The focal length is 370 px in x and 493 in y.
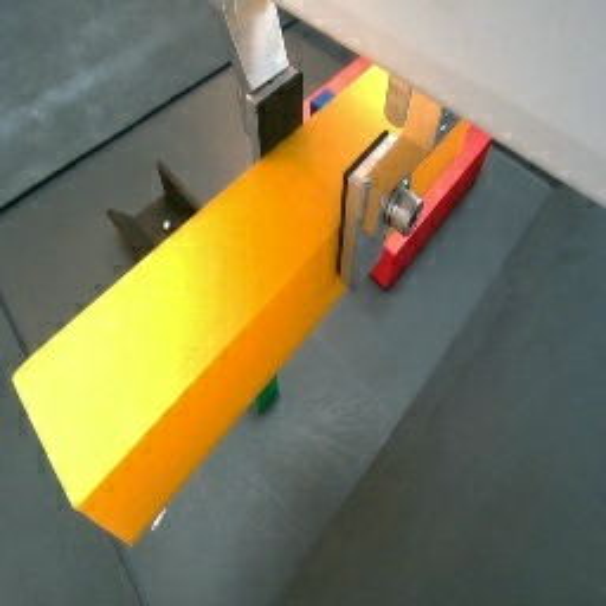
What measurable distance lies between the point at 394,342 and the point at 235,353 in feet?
1.133

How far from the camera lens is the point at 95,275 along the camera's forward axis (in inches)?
18.86

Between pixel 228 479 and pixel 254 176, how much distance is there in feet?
0.939

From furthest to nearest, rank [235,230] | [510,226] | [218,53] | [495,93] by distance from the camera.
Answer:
1. [218,53]
2. [510,226]
3. [235,230]
4. [495,93]

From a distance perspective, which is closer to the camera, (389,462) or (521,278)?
(389,462)

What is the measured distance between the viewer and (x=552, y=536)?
8.72 inches

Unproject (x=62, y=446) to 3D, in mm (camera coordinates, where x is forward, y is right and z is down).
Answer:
(96, -61, 28)

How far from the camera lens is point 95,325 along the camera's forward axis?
11.1 cm

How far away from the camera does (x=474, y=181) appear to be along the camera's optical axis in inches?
21.32

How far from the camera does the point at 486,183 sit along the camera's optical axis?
0.547 m

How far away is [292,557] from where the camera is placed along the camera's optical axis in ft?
1.106

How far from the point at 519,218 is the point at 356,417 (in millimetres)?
332

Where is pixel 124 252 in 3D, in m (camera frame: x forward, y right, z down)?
(0.496, -0.232, -0.051)

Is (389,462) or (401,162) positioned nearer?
(401,162)

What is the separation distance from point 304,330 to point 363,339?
297mm

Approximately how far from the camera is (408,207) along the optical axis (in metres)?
0.114

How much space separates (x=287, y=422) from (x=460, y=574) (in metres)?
0.196

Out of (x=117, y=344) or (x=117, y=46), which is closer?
(x=117, y=344)

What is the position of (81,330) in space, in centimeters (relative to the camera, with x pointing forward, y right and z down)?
(11.1, -6.5, 0.6)

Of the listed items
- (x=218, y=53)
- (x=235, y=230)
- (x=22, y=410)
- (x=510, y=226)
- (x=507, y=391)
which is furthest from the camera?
(x=218, y=53)

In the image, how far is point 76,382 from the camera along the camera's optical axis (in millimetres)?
103

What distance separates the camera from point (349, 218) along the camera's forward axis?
0.410ft

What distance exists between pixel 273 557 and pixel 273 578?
13 millimetres
